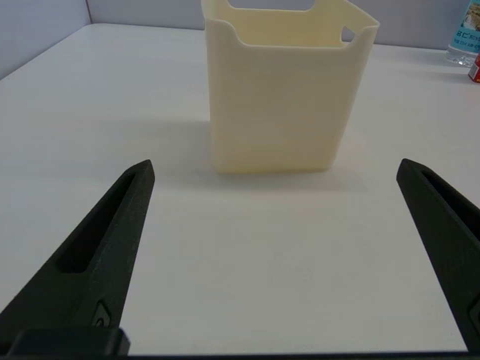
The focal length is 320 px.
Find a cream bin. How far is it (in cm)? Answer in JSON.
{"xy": [280, 90], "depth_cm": 22.6}
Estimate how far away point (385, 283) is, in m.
0.205
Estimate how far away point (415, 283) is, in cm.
20.7
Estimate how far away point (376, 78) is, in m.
0.464
